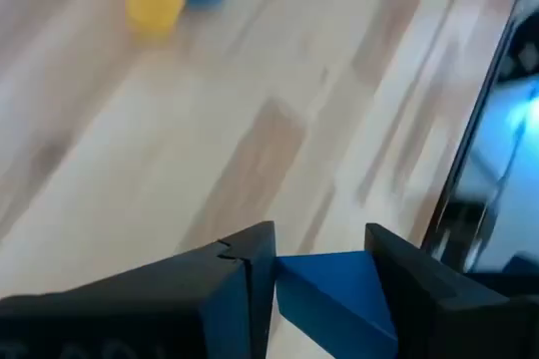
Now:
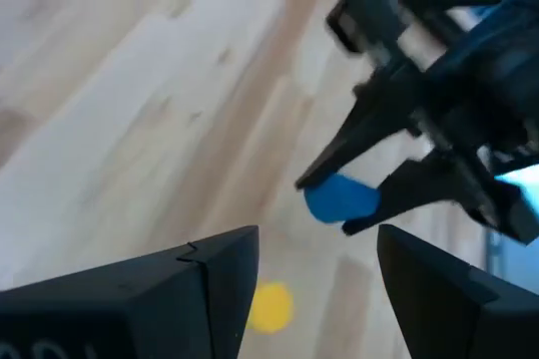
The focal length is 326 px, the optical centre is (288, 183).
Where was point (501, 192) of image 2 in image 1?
moved
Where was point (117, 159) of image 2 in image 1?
out of view
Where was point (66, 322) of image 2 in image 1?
on the gripper
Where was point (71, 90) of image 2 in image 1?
out of view
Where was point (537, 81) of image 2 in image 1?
moved
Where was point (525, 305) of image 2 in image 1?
on the gripper
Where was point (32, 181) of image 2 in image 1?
out of view
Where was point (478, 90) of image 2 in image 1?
moved
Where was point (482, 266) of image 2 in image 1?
[451, 164]
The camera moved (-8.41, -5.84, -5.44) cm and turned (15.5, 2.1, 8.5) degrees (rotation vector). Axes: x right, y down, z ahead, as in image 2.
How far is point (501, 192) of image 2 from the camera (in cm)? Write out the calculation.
Same point in image 1: it moved, so can't triangulate
Depth by eye: about 19.1 cm
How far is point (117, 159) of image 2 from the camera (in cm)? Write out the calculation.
Same point in image 1: out of view, so can't triangulate
Depth by eye: about 23.7 cm
